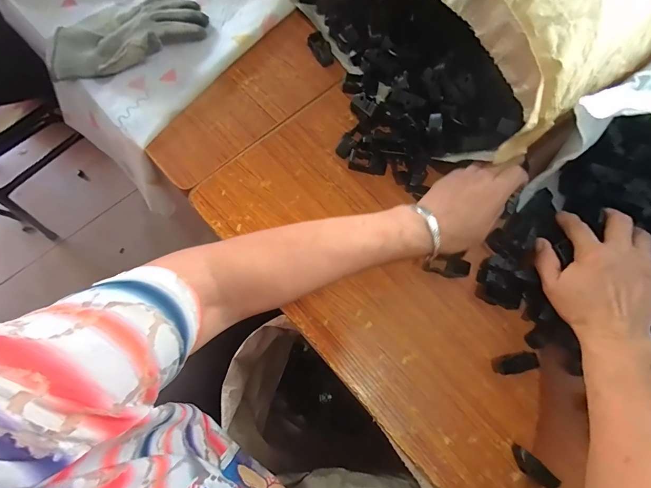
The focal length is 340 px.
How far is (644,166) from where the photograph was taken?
1.232 ft

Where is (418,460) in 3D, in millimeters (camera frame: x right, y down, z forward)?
(99, 228, 339)

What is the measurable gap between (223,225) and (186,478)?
270 mm

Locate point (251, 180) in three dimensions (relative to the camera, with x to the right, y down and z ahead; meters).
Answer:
(-0.095, -0.081, 0.444)

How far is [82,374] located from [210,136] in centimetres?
36.5

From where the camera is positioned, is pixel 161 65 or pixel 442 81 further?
pixel 161 65

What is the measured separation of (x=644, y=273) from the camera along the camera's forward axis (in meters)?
0.305

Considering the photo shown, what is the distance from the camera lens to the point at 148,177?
1.667ft

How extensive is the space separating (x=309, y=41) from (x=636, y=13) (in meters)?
0.377

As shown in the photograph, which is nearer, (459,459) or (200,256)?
(200,256)

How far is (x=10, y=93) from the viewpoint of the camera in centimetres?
73.6

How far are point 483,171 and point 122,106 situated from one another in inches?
18.84

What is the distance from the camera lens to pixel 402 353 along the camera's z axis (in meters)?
0.375

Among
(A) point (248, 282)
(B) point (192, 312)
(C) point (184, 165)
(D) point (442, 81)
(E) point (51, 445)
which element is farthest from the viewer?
(C) point (184, 165)

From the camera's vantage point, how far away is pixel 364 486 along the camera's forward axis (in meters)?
0.463

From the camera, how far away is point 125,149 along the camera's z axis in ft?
1.616

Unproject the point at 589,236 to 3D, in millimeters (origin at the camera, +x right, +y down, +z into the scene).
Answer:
(275, -8, 340)

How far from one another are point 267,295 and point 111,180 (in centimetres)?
115.5

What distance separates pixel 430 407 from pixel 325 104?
16.34 inches

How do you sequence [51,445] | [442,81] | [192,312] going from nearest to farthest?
[51,445] → [192,312] → [442,81]

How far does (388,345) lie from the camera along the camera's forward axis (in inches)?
14.92

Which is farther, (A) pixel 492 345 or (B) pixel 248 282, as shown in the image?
(A) pixel 492 345

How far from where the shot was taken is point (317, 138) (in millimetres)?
469
